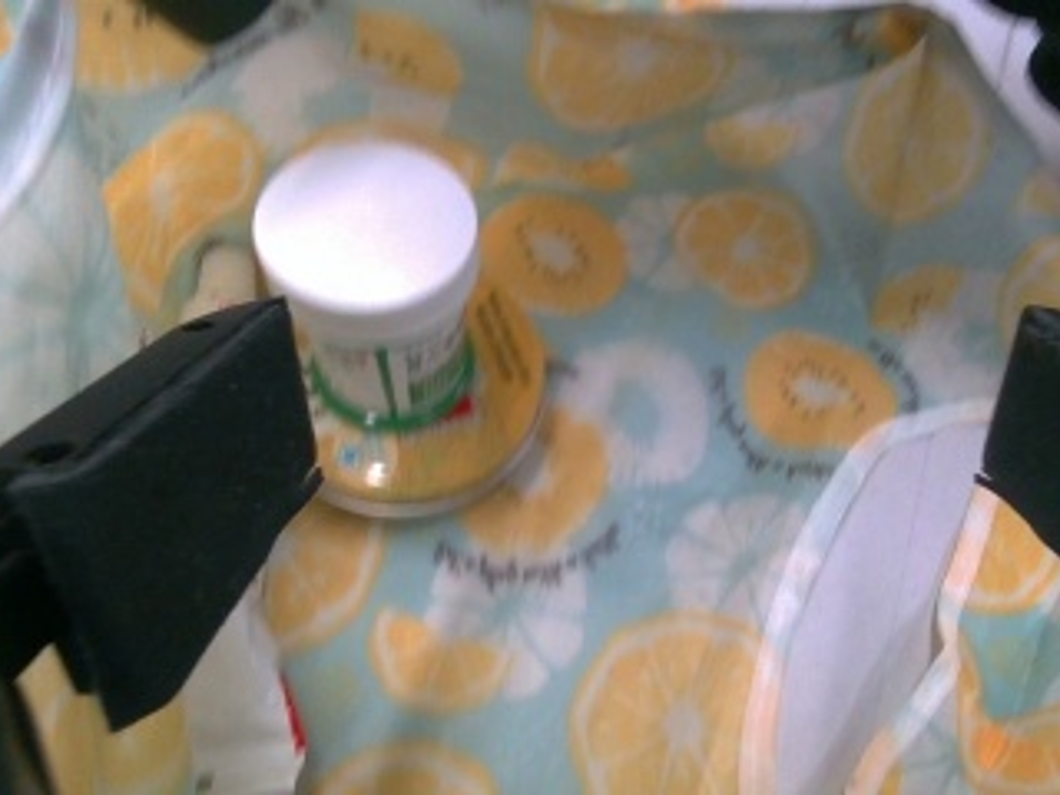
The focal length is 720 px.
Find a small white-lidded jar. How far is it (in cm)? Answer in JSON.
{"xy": [369, 210], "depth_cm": 13.5}
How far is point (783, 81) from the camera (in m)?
0.201
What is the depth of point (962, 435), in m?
0.224
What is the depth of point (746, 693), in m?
0.175
